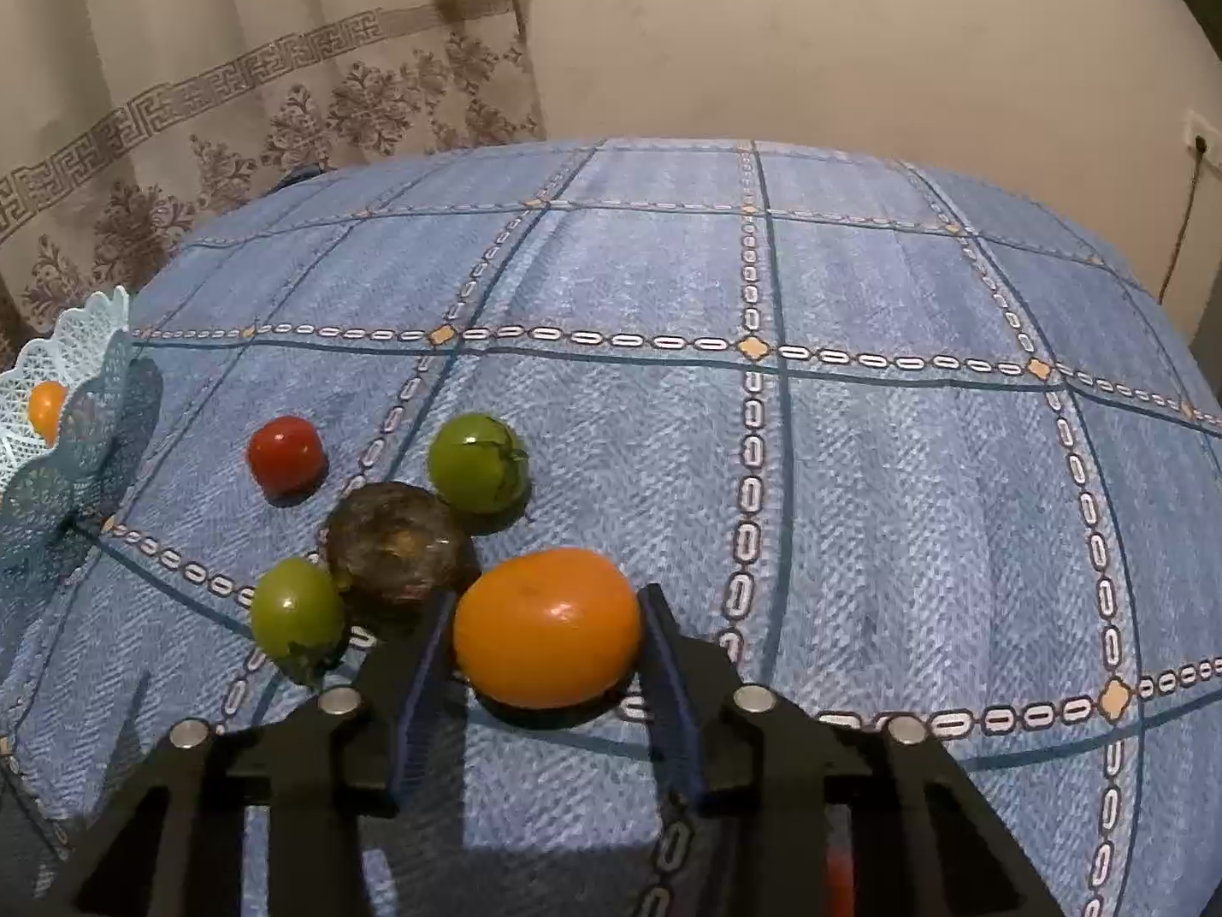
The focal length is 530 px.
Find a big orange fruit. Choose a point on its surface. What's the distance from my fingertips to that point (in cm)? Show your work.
Where the fingertips would meet: at (552, 610), depth ≈ 12.9 cm
Big orange fruit: at (548, 629), depth ≈ 10.0 cm
Forward = object depth - fingertip depth = 10.0 - 12.9 = -2.9 cm
Right of the fingertips ≈ -0.1 cm
Down from the fingertips ≈ -0.5 cm
Straight-line distance = √(forward² + right² + down²) = √((-2.9)² + (-0.1)² + (-0.5)²) = 2.9 cm
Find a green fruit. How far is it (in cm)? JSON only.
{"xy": [296, 612], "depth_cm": 12.1}
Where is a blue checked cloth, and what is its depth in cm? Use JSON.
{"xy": [852, 449], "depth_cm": 14.5}
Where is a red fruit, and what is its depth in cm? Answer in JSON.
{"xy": [285, 455], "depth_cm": 16.3}
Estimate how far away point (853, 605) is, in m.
0.116
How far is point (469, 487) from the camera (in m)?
0.142
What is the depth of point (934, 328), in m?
0.167
